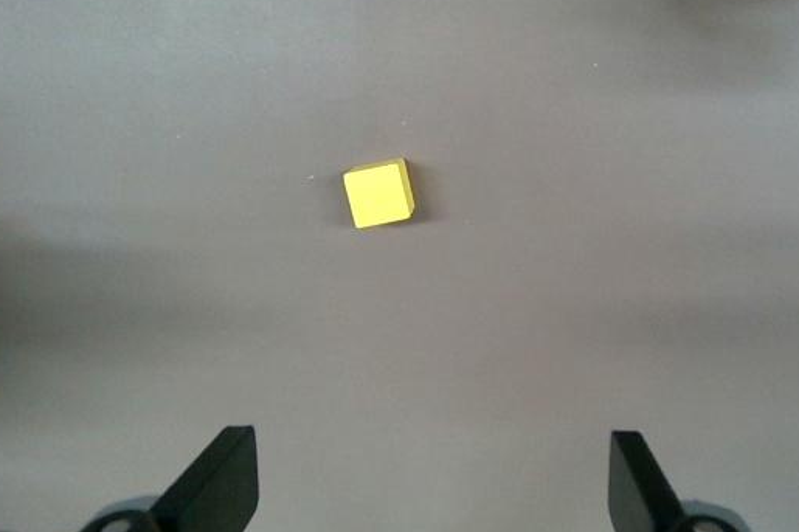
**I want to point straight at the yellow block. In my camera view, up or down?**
Up

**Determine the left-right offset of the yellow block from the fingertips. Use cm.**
Left: 7.3 cm

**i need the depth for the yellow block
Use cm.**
52.7 cm

